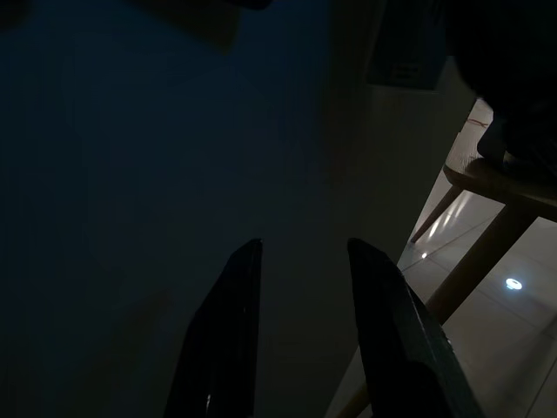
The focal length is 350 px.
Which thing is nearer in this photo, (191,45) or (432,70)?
(191,45)

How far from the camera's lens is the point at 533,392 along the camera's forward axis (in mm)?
1025

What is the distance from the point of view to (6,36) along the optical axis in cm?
10.6

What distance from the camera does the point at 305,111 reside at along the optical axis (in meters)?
0.210

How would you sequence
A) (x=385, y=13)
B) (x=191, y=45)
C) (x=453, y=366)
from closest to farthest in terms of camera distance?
1. (x=453, y=366)
2. (x=191, y=45)
3. (x=385, y=13)

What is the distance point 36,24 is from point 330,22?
137mm

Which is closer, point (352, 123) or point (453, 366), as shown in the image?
point (453, 366)

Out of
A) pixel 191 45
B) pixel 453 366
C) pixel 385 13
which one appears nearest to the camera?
pixel 453 366

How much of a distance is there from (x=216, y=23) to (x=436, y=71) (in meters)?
0.191

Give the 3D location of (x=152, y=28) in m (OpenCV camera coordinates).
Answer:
(-0.048, -0.070, 0.130)

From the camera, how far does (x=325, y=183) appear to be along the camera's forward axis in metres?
0.259

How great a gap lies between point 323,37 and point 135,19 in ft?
0.337

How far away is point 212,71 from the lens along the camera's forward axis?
0.156 m

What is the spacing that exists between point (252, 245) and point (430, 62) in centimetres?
22.3

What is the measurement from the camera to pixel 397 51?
0.747ft

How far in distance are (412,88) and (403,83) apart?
0.013 meters

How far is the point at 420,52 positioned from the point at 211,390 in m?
0.253

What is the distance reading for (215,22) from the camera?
14.4 centimetres

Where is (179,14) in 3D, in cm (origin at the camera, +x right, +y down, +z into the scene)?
(-3.9, -7.7, 13.4)

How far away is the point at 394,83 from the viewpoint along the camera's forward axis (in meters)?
0.242

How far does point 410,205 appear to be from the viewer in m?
0.386

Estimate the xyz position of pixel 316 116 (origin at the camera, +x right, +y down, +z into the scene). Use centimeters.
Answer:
(2.3, -5.9, 21.7)

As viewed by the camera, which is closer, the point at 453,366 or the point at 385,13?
the point at 453,366
